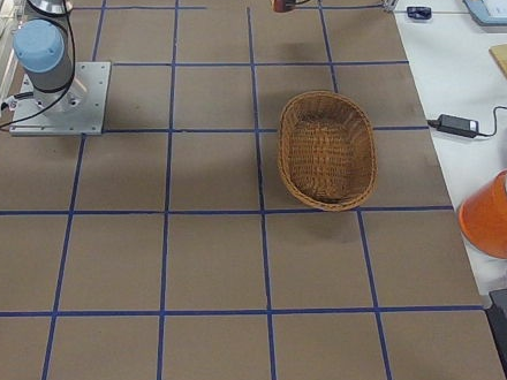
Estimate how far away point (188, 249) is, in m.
1.02
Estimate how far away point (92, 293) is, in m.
0.97
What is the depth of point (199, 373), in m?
0.89
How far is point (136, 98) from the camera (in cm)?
123.9
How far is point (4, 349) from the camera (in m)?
0.91
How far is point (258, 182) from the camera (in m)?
1.10
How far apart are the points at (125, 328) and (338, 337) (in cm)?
46.3
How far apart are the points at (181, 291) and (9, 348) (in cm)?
38.2
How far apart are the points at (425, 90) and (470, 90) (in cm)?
14.3
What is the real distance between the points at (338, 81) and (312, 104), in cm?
15.4
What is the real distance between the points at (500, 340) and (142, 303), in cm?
77.8
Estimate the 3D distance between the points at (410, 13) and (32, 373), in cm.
155.6
